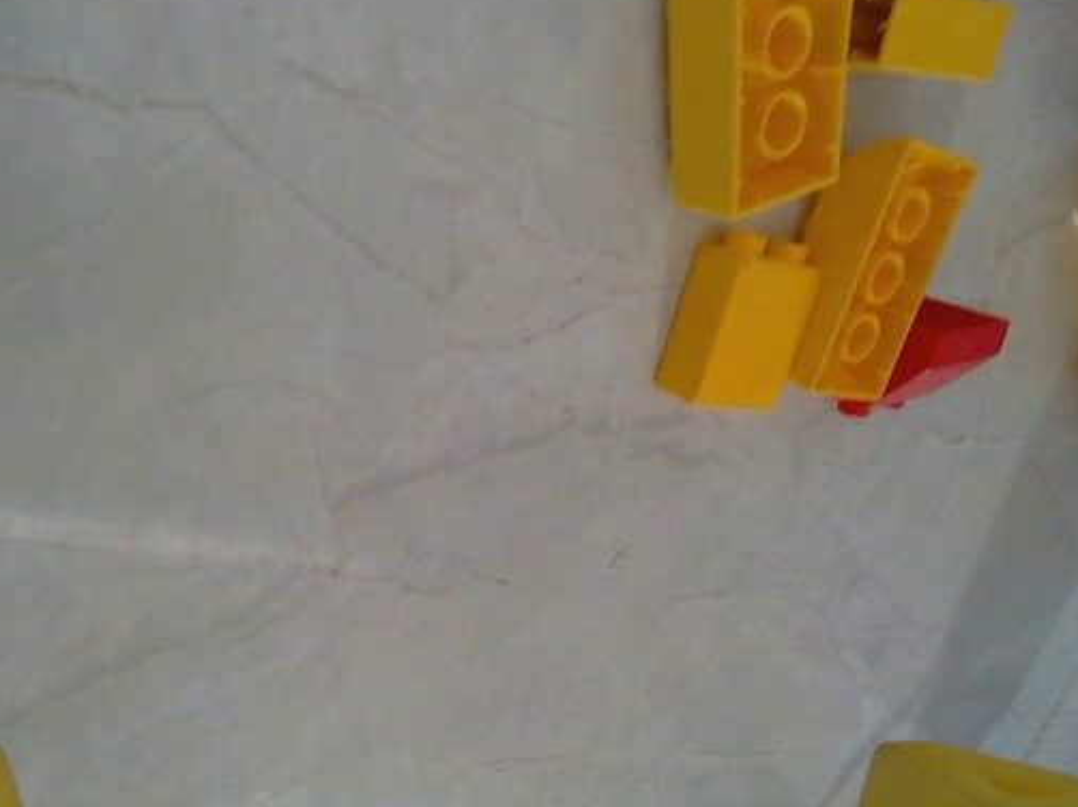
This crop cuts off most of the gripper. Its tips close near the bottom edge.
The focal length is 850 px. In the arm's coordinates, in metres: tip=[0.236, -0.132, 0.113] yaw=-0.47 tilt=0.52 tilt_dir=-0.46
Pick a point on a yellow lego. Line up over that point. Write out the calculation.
Yellow lego: pixel (752, 284)
Where the gripper would land: (193, 461)
Offset right in the picture: about 0.132 m
Offset up in the picture: about 0.023 m
Picture right, in the arm's axes = (cos(yaw), sin(yaw)) = (cos(-0.47), sin(-0.47)) = (0.892, -0.453)
Picture up, in the arm's axes = (-sin(yaw), cos(yaw)) = (0.453, 0.892)
Move = offset right * picture right + offset up * picture up = 0.132 * (0.892, -0.453) + 0.023 * (0.453, 0.892) = (0.128, -0.039) m
Target = tip + move = (0.236, -0.132) + (0.128, -0.039) = (0.364, -0.171) m
Distance to move = sqrt(0.128^2 + (-0.039)^2) = 0.134 m
Lined up before moving (within 0.02 m)? 0.134 >= 0.02, so no
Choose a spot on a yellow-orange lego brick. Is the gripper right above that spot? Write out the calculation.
Yellow-orange lego brick: pixel (881, 228)
Where the gripper would land: (193, 461)
Offset right in the picture: about 0.170 m
Offset up in the picture: about 0.034 m
Picture right, in the arm's axes = (cos(yaw), sin(yaw)) = (cos(-0.47), sin(-0.47)) = (0.892, -0.453)
Picture up, in the arm's axes = (-sin(yaw), cos(yaw)) = (0.453, 0.892)
Move = offset right * picture right + offset up * picture up = 0.170 * (0.892, -0.453) + 0.034 * (0.453, 0.892) = (0.167, -0.047) m
Target = tip + move = (0.236, -0.132) + (0.167, -0.047) = (0.403, -0.179) m
Distance to move = sqrt(0.167^2 + (-0.047)^2) = 0.173 m
Lined up (within 0.02 m)? 0.173 >= 0.02, so no
